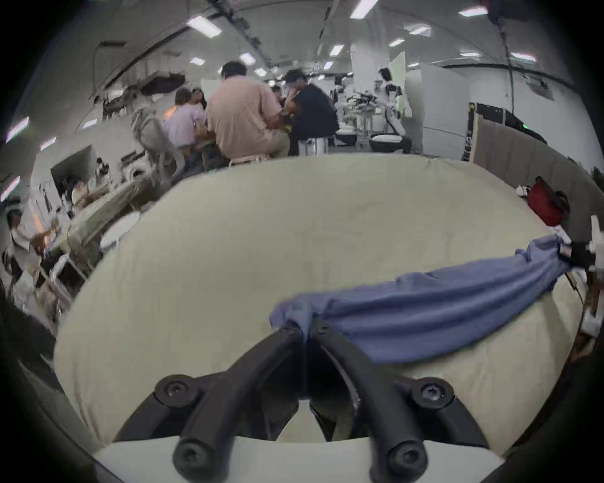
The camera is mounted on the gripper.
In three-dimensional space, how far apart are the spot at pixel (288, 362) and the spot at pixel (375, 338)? Approximately 9.6 cm.
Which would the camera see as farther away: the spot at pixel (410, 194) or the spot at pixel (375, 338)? The spot at pixel (410, 194).
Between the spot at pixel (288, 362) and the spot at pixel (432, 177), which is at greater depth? The spot at pixel (432, 177).
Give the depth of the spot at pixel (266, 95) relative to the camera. Approximately 99.6 cm.
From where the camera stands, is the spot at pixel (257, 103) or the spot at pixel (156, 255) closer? The spot at pixel (156, 255).
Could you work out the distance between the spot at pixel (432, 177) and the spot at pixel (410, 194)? Approximately 25.6 cm.
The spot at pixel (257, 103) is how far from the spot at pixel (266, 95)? Approximately 10.1 cm.
